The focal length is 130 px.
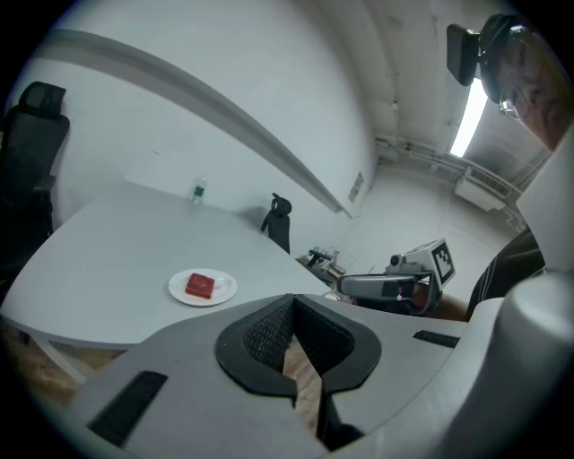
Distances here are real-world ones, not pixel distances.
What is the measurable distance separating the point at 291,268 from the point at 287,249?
2.359ft

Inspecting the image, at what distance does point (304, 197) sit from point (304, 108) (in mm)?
1002

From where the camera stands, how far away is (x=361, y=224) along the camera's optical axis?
2754 mm

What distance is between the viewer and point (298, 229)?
1.932m

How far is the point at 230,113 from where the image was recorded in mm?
757

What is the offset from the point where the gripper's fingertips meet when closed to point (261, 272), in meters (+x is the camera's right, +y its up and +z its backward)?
(-0.117, -0.111, -0.384)

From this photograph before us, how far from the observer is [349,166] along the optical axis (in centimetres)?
184.4

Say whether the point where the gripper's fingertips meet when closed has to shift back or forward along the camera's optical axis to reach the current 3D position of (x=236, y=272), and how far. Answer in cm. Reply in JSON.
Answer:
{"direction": "forward", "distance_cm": 31.1}

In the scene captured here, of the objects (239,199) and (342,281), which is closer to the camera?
(342,281)

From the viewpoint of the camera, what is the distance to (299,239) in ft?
6.766

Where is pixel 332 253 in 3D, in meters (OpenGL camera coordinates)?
(0.845, -0.477, -2.642)

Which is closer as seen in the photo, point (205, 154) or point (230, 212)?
point (205, 154)

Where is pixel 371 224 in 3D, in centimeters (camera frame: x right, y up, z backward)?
(172.5, 10.7, -262.7)

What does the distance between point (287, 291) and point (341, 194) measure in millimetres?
1927

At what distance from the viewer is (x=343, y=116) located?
129.3cm

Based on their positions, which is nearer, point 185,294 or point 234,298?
point 185,294

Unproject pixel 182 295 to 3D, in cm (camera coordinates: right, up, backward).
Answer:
(-22.5, -13.8, -22.3)

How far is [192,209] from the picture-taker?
2.360 ft

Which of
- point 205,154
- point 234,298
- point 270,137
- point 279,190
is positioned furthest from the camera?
point 279,190

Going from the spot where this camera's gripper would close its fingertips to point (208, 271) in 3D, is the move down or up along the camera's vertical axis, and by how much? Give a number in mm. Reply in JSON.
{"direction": "down", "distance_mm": 62}

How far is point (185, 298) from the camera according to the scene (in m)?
0.219

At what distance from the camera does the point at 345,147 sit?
159.2 cm

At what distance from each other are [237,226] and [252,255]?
1.175ft

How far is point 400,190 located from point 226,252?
10.793 feet

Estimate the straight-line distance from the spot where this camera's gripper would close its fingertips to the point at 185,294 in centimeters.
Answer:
27.4

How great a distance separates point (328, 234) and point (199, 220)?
7.579ft

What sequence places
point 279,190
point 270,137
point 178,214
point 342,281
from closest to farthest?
point 342,281 < point 178,214 < point 270,137 < point 279,190
